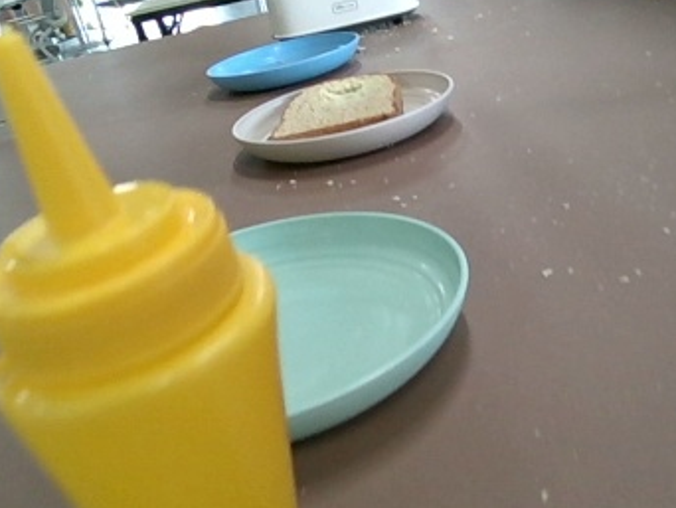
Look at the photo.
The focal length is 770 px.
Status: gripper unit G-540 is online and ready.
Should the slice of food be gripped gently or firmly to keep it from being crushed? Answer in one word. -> Gently
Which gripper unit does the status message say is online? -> Unit G-540
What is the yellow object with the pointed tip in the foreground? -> It is a plastic squeeze bottle.
So how far is point (360, 52) from the bottle at (180, 449)? -> approx. 0.985 metres
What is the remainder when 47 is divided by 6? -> The remainder is 5, because 6 times 7 is 42 and 47 minus 42 is 5.
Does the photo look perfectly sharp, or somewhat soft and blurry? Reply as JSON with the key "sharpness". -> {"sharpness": "somewhat soft and blurry"}
What's the camera depth reading for the bottle at (180, 449)? -> approx. 0.099 metres
